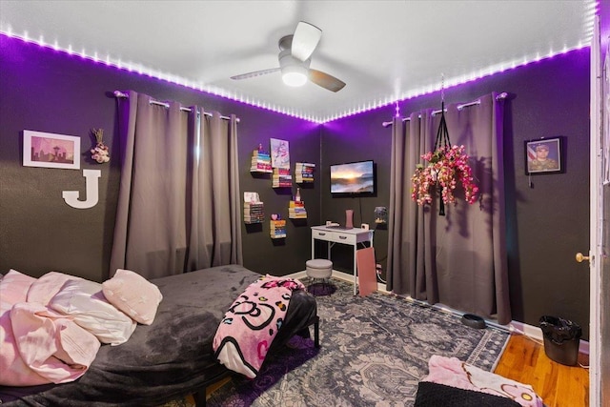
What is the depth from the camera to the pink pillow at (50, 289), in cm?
163.0
